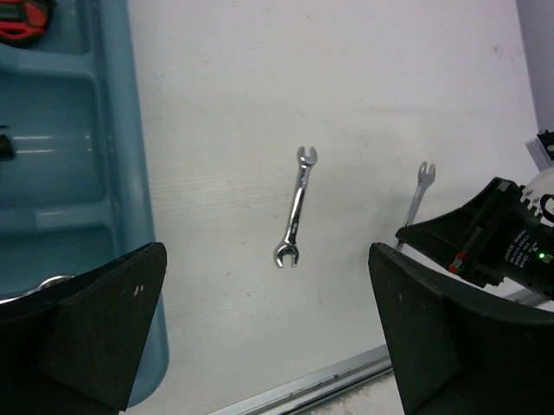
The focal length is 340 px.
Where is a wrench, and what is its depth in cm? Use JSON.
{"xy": [287, 246], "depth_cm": 38.8}
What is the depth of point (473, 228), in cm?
30.4
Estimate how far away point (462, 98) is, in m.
0.566
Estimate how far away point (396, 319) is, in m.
0.115
